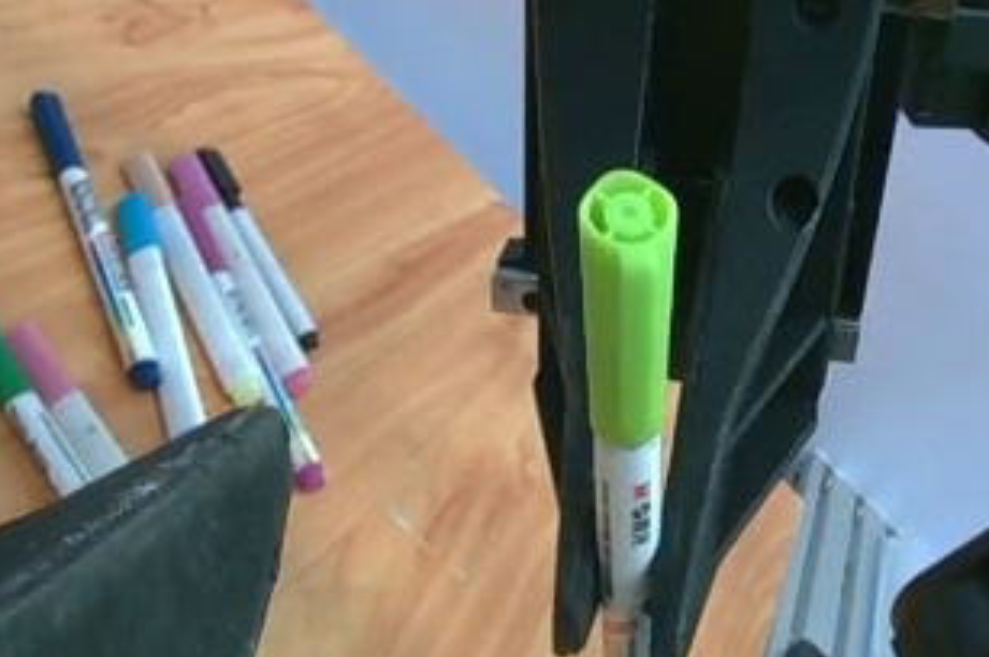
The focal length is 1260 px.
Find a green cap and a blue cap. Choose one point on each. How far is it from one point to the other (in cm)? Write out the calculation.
Green cap: pixel (629, 210), depth: about 15.8 cm
Blue cap: pixel (136, 220), depth: about 48.0 cm
Offset in the image plane: about 19.6 cm
Depth offset = 48.0 - 15.8 = 32.2 cm
Distance = sqrt(offset in the image plane^2 + depth offset^2) = sqrt(19.6^2 + 32.2^2) = 37.7 cm
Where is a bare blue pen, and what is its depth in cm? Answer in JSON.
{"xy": [59, 140], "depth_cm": 48.1}
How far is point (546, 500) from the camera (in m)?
0.572
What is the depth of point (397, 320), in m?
0.586
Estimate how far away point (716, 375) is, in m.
0.209
